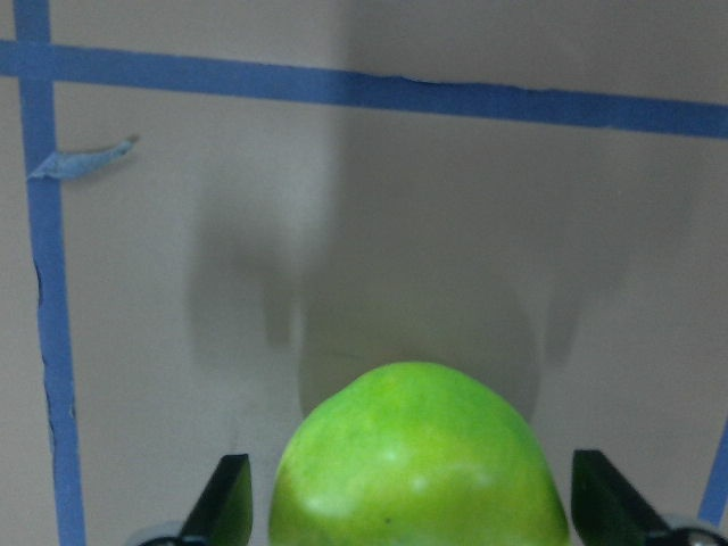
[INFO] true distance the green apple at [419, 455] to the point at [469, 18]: 0.123 m
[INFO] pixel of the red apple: red apple not visible
